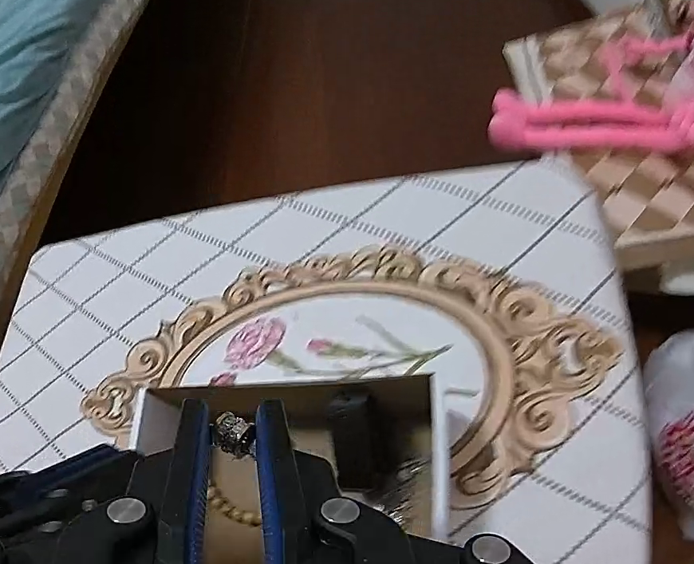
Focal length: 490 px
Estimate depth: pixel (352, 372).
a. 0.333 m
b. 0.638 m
a. 0.333 m
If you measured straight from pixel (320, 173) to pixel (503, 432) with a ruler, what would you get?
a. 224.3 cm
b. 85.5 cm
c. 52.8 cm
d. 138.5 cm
b. 85.5 cm
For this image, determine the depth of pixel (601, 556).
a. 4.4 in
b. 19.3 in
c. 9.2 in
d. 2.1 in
c. 9.2 in
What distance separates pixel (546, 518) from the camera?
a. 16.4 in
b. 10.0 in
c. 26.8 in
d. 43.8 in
b. 10.0 in
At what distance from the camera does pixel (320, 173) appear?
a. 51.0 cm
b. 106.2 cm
b. 106.2 cm
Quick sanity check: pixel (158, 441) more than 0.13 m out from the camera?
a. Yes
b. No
a. Yes
